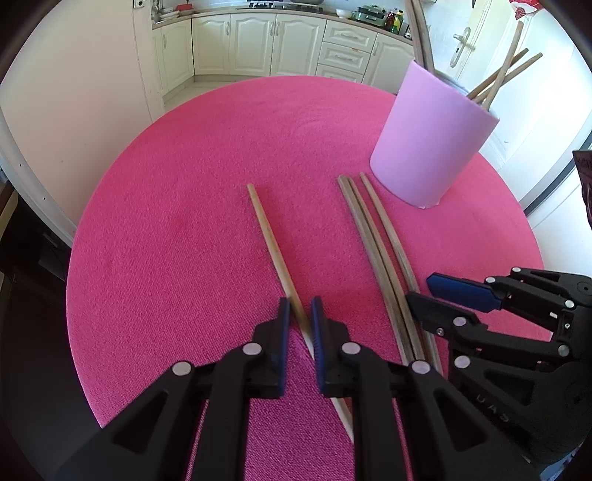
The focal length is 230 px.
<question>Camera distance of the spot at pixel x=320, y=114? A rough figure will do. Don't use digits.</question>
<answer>twenty-three centimetres</answer>
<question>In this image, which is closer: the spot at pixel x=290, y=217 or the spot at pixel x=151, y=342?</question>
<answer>the spot at pixel x=151, y=342</answer>
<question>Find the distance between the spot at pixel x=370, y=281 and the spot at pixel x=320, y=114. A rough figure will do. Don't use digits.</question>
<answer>twenty centimetres</answer>
